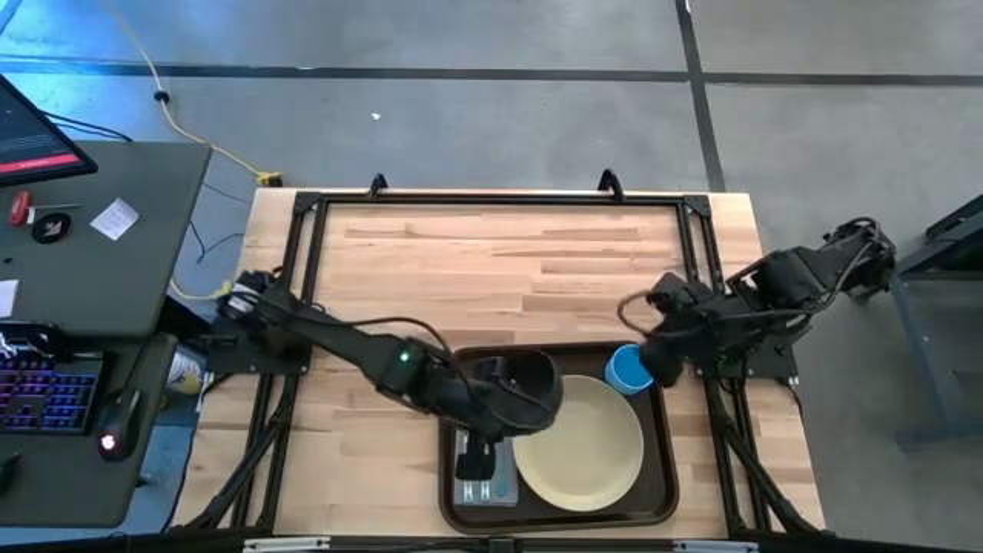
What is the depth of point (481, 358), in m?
0.760
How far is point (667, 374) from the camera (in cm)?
64.3
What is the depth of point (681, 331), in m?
0.587
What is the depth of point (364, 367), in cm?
59.6
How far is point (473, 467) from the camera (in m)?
0.661
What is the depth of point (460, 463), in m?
0.681
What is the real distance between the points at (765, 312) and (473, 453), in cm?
41.1
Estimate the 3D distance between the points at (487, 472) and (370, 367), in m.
0.218
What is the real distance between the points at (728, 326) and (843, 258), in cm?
18.4
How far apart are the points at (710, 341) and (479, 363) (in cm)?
33.9
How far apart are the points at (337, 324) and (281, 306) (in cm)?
7.4
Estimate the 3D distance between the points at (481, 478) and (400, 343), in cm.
21.7
